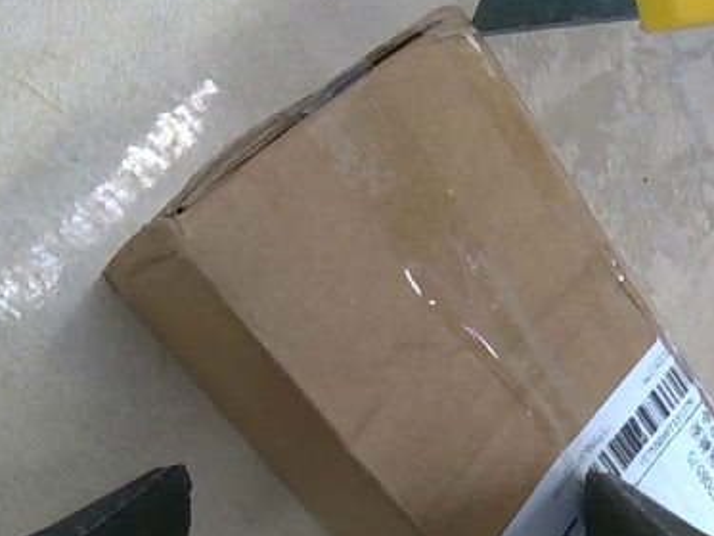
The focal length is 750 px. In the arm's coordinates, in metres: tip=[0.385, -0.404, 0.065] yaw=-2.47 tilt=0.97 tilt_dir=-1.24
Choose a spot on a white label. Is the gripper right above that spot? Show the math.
White label: pixel (655, 435)
Where the gripper would land: (382, 487)
Error right in the image ≈ 0.057 m
Error up in the image ≈ 0.010 m
Image right, in the arm's axes = (cos(yaw), sin(yaw)) = (cos(-2.47), sin(-2.47)) = (-0.783, -0.622)
Image up, in the arm's axes = (-sin(yaw), cos(yaw)) = (0.622, -0.783)
Move = error right * image right + error up * image up = 0.057 * (-0.783, -0.622) + 0.010 * (0.622, -0.783) = (-0.038, -0.043) m
New position = tip + move = (0.385, -0.404) + (-0.038, -0.043) = (0.347, -0.447) m
Length of the move = sqrt((-0.038)^2 + (-0.043)^2) = 0.057 m
Lined up (within 0.02 m)? 0.057 >= 0.02, so no
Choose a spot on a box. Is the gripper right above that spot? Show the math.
Box: pixel (387, 286)
Where the gripper would land: (382, 487)
Error right in the image ≈ -0.009 m
Error up in the image ≈ 0.037 m
Image right, in the arm's axes = (cos(yaw), sin(yaw)) = (cos(-2.47), sin(-2.47)) = (-0.783, -0.622)
Image up, in the arm's axes = (-sin(yaw), cos(yaw)) = (0.622, -0.783)
Move = error right * image right + error up * image up = -0.009 * (-0.783, -0.622) + 0.037 * (0.622, -0.783) = (0.030, -0.023) m
New position = tip + move = (0.385, -0.404) + (0.030, -0.023) = (0.415, -0.427) m
Length of the move = sqrt(0.030^2 + (-0.023)^2) = 0.038 m
Lined up (within 0.02 m)? 0.038 >= 0.02, so no
